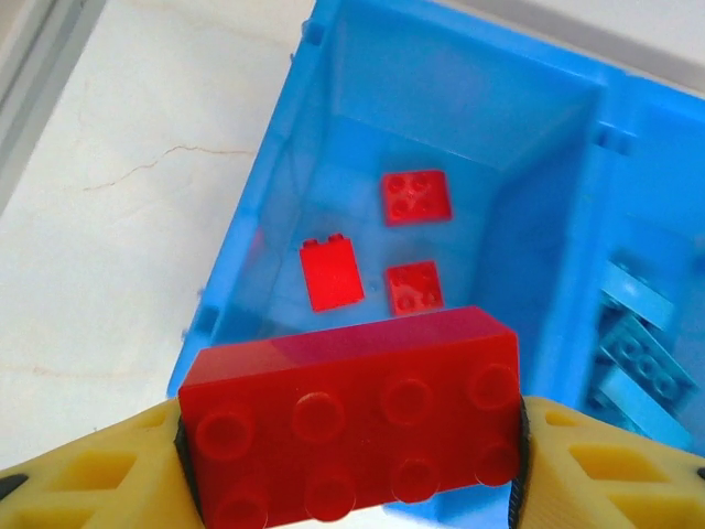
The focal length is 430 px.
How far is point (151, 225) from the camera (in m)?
0.285
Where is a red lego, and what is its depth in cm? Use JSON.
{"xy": [328, 263], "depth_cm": 25.6}
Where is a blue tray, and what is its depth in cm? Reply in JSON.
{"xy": [571, 159], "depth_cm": 21.0}
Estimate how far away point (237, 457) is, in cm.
7.4
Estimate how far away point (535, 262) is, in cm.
21.2
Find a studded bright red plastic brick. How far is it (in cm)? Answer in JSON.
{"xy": [322, 424], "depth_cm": 7.5}
